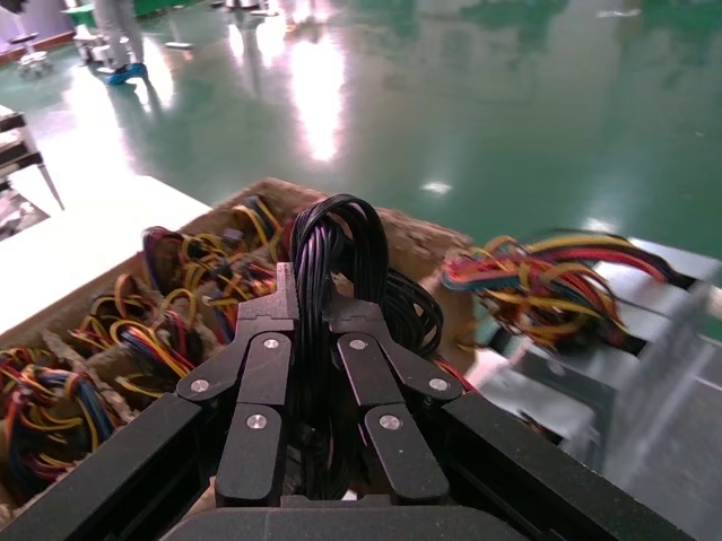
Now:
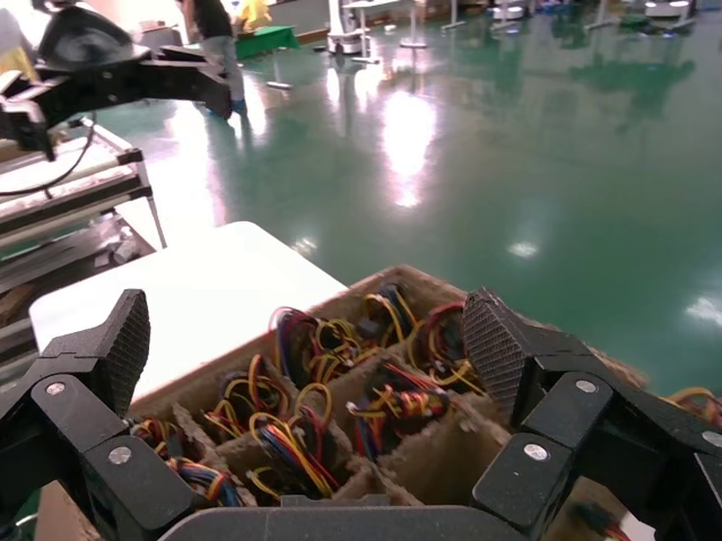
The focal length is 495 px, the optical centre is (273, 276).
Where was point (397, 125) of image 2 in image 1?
[300, 76]
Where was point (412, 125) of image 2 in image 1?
[317, 75]
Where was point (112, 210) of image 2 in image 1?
[6, 186]
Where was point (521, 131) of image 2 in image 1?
[419, 72]
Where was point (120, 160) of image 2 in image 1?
[0, 127]
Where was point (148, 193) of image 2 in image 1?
[38, 160]
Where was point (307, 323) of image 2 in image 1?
[173, 238]
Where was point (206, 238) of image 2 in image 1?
[101, 194]
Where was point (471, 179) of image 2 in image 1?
[376, 122]
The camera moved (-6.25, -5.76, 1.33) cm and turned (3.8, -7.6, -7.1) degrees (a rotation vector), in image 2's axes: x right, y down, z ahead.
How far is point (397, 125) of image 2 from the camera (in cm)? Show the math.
Match in image 1: (300, 76)
Lens distortion: small
Corrected for the turn = (300, 76) rotated by (-3.8, 7.6, 7.1) degrees = (388, 119)
Shift in x = 388 - 397 = -9 px, too small to triangulate
Depth ≈ 391.3 cm
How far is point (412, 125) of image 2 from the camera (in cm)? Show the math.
Match in image 1: (317, 75)
Lens distortion: small
Corrected for the turn = (317, 75) rotated by (-3.8, 7.6, 7.1) degrees = (405, 119)
Shift in x = 405 - 412 = -7 px, too small to triangulate
Depth ≈ 386.5 cm
